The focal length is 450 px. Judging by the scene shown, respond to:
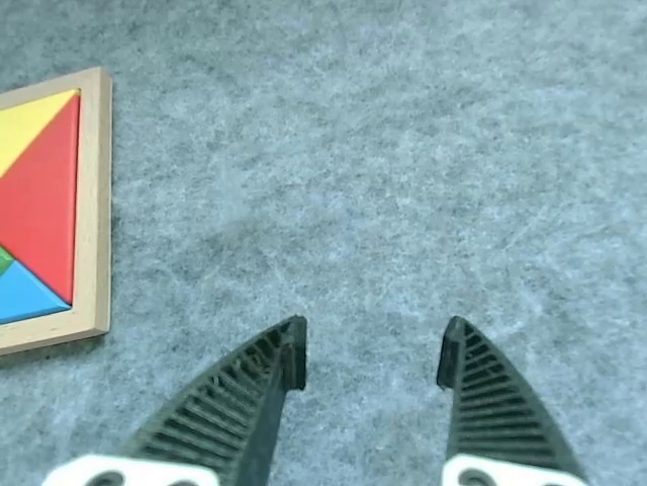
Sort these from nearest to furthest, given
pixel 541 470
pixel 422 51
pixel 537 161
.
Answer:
pixel 541 470 → pixel 537 161 → pixel 422 51

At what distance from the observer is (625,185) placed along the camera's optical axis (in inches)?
6.01

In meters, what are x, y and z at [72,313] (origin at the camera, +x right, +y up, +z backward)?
(-0.095, -0.025, -0.165)

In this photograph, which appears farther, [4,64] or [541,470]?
[4,64]

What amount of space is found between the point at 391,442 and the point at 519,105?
0.126m

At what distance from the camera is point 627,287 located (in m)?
0.142

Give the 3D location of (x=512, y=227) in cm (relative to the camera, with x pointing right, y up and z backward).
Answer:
(6.0, 0.6, -15.5)

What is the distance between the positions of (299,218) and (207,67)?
89 mm

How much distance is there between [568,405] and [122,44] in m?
0.238

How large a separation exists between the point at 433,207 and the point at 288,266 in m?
0.056

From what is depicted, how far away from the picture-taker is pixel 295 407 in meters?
0.148

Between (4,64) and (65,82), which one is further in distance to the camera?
(4,64)

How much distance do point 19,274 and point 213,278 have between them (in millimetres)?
75

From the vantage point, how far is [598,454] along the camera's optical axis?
5.09 inches

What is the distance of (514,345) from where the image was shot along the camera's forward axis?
0.142 meters

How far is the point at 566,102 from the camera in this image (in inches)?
6.56

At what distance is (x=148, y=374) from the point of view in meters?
0.161

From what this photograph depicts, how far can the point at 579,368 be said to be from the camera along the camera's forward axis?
137mm

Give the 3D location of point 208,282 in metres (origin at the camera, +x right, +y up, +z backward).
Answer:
(-0.046, -0.014, -0.168)

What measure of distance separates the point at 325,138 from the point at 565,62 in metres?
0.095

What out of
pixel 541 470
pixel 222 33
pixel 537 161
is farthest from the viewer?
pixel 222 33

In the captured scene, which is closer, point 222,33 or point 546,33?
point 546,33

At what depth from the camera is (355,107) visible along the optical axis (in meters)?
0.182
